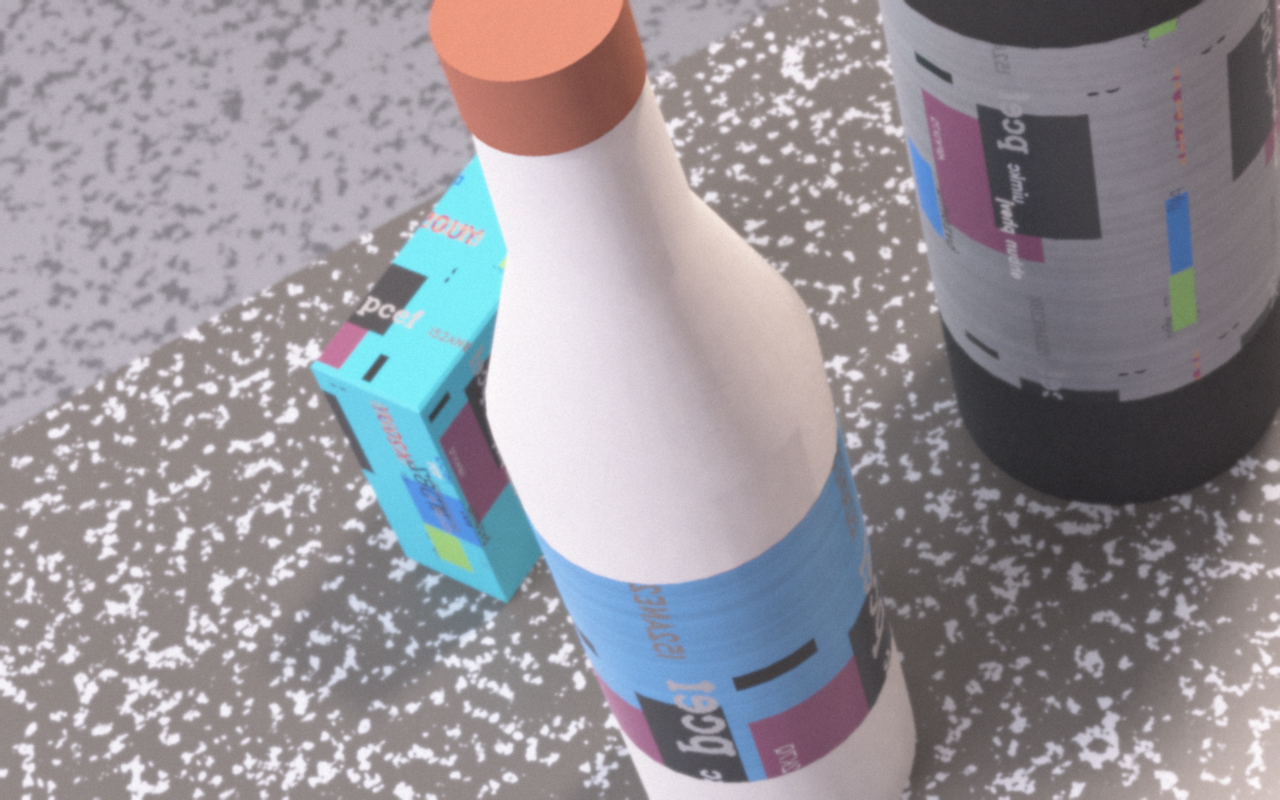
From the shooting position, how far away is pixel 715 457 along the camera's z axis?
1.508 ft

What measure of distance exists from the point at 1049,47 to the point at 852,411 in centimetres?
16.4

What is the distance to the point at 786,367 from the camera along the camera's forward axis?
46.5 centimetres

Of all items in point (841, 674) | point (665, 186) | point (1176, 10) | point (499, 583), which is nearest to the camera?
point (665, 186)

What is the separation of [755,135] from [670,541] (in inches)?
9.58

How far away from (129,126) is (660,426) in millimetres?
1663

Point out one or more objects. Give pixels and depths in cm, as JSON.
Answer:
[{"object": "bottle", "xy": [671, 430], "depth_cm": 45.5}]

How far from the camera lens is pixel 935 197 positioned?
55.2 cm

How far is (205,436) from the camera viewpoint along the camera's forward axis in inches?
26.54

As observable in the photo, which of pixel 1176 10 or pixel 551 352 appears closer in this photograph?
pixel 551 352

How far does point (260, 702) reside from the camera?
62.4 centimetres

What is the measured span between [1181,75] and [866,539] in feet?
0.347

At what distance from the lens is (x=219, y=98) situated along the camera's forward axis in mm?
2055

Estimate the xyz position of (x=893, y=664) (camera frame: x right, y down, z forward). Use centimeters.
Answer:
(5.2, 5.4, 55.5)

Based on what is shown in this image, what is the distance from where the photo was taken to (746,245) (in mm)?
468

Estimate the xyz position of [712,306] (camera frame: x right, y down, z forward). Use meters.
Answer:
(0.012, -0.015, 0.449)

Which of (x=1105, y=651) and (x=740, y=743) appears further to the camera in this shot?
(x=1105, y=651)

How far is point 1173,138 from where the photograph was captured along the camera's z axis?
513 mm
